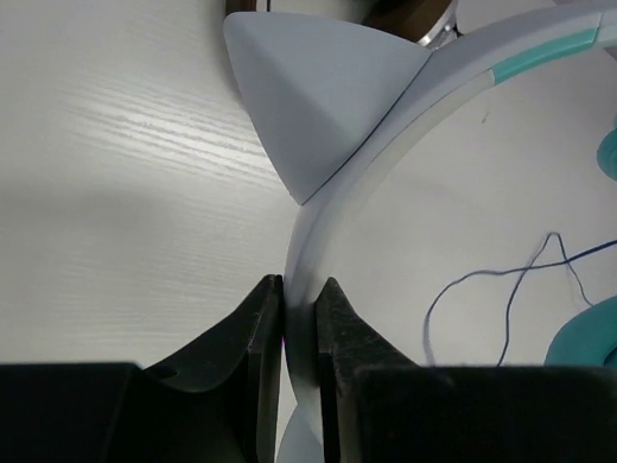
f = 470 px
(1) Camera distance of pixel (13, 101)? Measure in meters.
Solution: It's roughly 0.257 m from the lens.
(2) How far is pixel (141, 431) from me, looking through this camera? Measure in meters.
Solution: The depth is 0.042 m.
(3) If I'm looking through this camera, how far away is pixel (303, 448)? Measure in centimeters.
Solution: 17.0 cm, roughly.
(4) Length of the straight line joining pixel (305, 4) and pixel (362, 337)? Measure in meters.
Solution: They're about 0.334 m apart.
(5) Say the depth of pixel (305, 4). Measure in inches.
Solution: I'd estimate 14.2 in.
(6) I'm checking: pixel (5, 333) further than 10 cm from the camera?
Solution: yes
